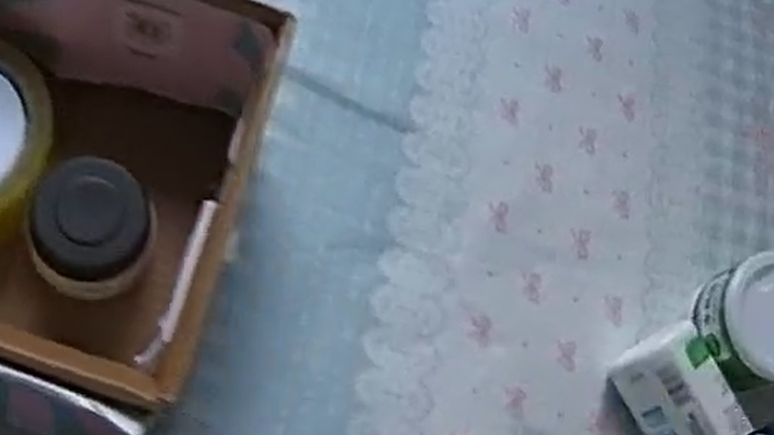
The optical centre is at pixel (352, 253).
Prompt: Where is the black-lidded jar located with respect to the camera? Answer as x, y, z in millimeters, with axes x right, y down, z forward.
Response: (-111, 18, 355)

